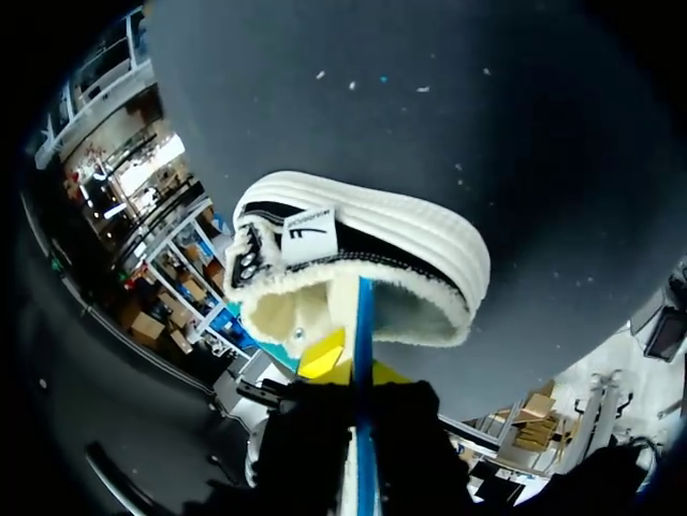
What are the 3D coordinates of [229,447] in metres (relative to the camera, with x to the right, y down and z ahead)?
(-2.363, 3.165, 2.702)

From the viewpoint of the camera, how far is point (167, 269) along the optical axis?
2.184 m

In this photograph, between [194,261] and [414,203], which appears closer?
[414,203]

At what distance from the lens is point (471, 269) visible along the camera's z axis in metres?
0.104

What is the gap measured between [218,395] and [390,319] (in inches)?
201.50

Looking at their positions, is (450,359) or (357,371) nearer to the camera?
(357,371)

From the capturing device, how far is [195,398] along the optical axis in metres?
3.084

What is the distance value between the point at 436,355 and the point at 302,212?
0.759 ft

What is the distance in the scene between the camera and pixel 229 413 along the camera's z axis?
3295 mm

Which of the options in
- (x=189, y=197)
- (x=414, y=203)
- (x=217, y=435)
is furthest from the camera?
(x=217, y=435)

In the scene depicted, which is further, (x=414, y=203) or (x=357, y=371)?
(x=414, y=203)

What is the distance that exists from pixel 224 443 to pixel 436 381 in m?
4.605

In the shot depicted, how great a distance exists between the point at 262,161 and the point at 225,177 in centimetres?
14.4

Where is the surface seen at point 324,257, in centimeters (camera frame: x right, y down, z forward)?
(-1.7, -0.9, 11.7)

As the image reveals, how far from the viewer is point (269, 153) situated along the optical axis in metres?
0.171

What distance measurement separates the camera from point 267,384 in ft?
0.616

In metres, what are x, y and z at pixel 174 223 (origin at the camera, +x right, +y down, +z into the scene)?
(-2.110, -0.598, 1.901)

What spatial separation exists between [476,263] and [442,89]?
8.6 cm

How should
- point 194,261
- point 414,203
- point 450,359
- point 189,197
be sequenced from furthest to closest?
1. point 194,261
2. point 189,197
3. point 450,359
4. point 414,203

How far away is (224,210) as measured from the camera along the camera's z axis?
40.7cm

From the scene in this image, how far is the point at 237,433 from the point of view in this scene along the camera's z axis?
9.825ft

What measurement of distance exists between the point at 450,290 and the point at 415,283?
0.054ft

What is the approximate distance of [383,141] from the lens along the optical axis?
0.343 ft
